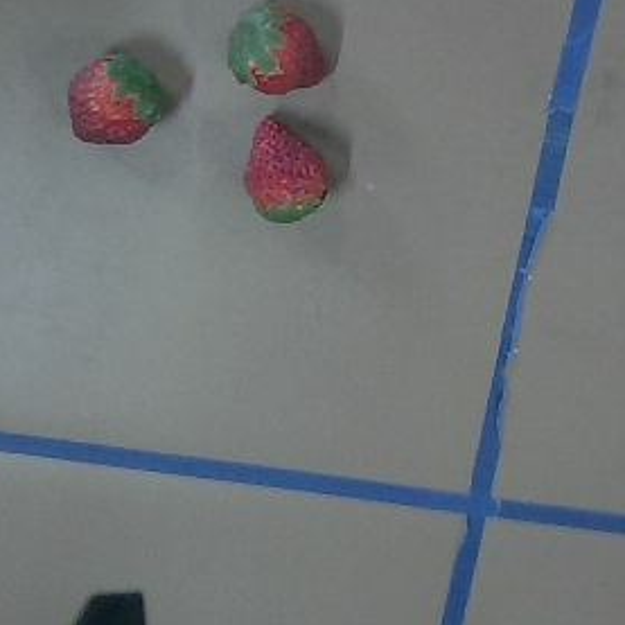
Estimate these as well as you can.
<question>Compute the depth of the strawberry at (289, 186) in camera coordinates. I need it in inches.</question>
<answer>The strawberry at (289, 186) sits about 15in away.</answer>
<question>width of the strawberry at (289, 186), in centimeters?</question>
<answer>3cm wide.</answer>
